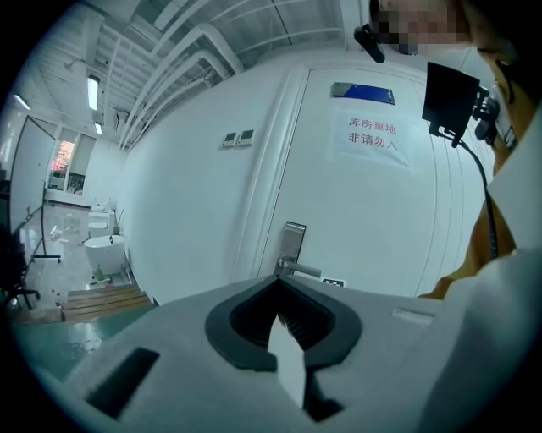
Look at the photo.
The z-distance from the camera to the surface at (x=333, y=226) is thirty-nine centimetres.
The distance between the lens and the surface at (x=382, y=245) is thirty-three centimetres.
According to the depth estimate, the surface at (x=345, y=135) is thirty-nine centimetres from the camera.
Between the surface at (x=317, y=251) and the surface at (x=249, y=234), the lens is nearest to the surface at (x=317, y=251).
